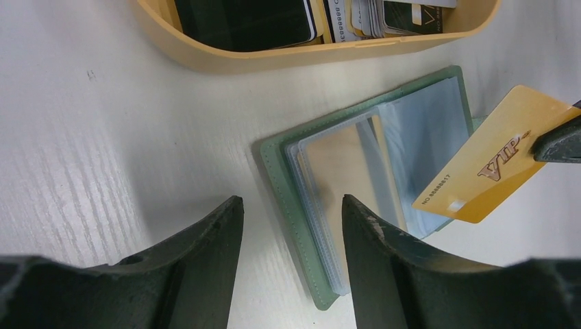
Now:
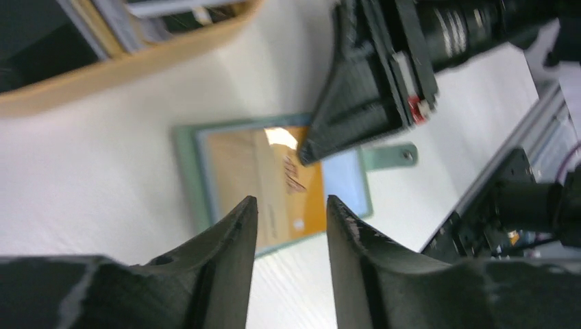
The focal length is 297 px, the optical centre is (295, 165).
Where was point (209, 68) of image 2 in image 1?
[386, 73]
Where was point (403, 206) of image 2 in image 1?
hidden
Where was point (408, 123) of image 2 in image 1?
moved
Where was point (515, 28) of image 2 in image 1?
moved
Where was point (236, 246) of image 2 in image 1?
on the gripper
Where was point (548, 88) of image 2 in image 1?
out of view
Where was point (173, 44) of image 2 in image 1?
[401, 40]
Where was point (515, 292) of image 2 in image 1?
on the gripper
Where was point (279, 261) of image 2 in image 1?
hidden
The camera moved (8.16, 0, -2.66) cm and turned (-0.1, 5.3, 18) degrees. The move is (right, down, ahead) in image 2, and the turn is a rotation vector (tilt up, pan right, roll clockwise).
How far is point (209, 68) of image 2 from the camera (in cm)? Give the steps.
Match in image 1: (386, 73)
Lens distortion: small
Corrected for the turn = (386, 73) rotated by (0.1, -5.3, -18) degrees = (325, 55)
Shift in x = 325 - 209 = 116 px
Pixels from centre = 325 - 295 = 30 px
Depth = (focal length * move right - pixels from centre * move ahead) / shift = (297 * 8.16 - 30 * (-2.66)) / 116 = (2423.52 - (-79.8)) / 116 = 2503.32 / 116 = 21.6 cm
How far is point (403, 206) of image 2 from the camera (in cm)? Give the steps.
Match in image 1: hidden, so can't triangulate
Estimated depth ≈ 30.4 cm
